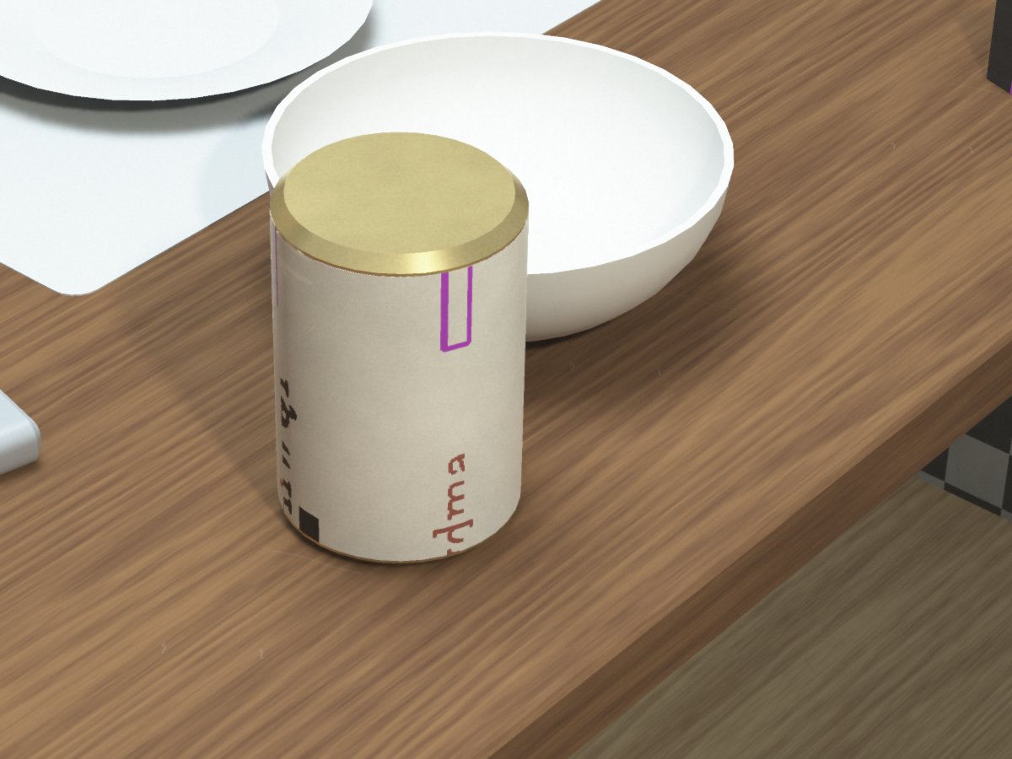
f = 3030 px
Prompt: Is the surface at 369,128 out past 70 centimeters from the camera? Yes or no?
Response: Yes

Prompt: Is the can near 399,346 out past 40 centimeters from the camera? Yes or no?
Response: Yes

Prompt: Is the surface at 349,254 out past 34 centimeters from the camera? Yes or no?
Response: Yes

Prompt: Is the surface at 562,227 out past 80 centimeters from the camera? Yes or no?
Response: Yes

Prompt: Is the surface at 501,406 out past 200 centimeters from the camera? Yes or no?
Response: No

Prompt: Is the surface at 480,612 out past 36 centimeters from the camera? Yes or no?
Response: Yes

